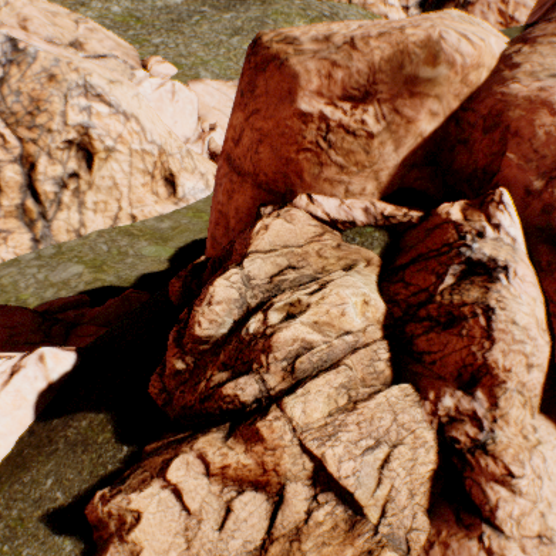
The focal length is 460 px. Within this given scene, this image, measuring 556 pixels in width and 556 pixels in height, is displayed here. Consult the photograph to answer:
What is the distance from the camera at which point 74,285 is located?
16.7 metres

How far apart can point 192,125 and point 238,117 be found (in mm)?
20834

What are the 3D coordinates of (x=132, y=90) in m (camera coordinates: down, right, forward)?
(-9.00, -7.00, 22.26)

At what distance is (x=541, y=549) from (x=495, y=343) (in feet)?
7.35

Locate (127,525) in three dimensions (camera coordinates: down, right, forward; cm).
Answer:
(281, -171, 504)

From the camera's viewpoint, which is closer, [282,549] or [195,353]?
[282,549]

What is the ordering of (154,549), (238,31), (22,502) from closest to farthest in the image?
(154,549) < (22,502) < (238,31)

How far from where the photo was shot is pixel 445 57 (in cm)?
667

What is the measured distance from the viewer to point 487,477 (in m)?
5.08

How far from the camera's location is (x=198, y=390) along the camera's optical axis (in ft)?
18.8

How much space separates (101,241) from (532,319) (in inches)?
699

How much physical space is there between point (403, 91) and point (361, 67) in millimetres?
737

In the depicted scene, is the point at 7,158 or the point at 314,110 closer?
the point at 314,110

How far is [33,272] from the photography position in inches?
678

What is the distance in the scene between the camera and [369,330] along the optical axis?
19.7 ft

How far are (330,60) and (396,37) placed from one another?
957 mm

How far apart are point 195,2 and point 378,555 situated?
190 feet

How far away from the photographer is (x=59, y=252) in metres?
18.5

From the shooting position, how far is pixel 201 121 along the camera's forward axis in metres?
28.4

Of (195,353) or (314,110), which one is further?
(314,110)

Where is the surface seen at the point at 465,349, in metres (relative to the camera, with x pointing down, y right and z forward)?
(0.87, 2.28, 5.50)

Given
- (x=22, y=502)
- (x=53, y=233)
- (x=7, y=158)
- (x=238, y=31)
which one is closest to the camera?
(x=22, y=502)

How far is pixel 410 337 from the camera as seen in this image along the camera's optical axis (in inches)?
237
